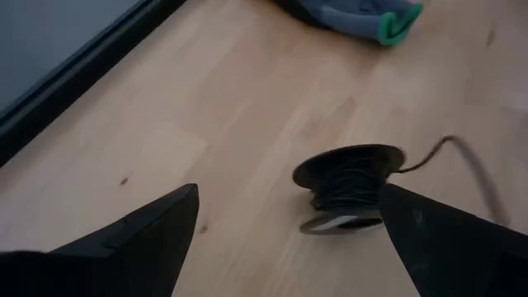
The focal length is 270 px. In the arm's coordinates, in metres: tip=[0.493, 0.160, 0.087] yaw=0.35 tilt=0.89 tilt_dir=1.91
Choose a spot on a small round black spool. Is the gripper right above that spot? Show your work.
Small round black spool: at (351, 186)
Where the gripper would land: (279, 242)
Error right in the image ~ 0.037 m
Error up in the image ~ 0.020 m
Image right, in the arm's axes = (cos(yaw), sin(yaw)) = (cos(0.35), sin(0.35)) = (0.939, 0.343)
Image up, in the arm's axes = (-sin(yaw), cos(yaw)) = (-0.343, 0.939)
Move = error right * image right + error up * image up = 0.037 * (0.939, 0.343) + 0.020 * (-0.343, 0.939) = (0.028, 0.031) m
Target = tip + move = (0.493, 0.160) + (0.028, 0.031) = (0.521, 0.191) m
Length of the move = sqrt(0.028**2 + 0.031**2) = 0.042 m
Lined up (within 0.02 m)? 0.042 >= 0.02, so no
